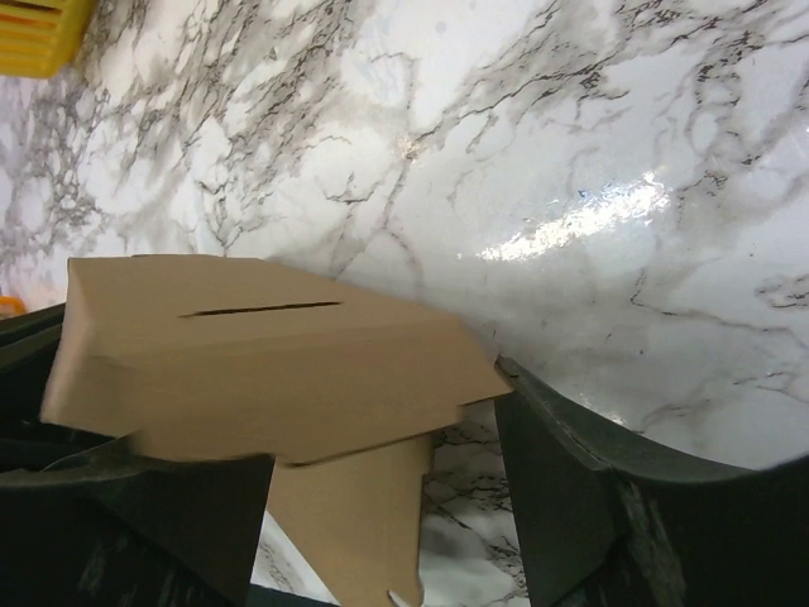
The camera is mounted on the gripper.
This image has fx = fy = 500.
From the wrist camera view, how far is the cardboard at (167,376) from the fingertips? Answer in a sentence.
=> I estimate 7.0 cm.
